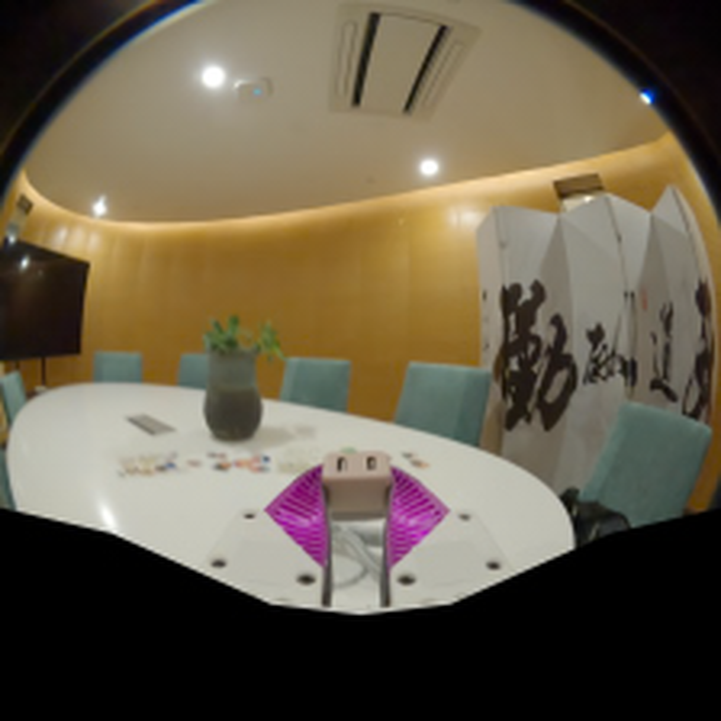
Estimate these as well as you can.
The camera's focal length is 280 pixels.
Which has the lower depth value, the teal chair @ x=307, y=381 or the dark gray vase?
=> the dark gray vase
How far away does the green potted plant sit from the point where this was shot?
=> 75.8 cm
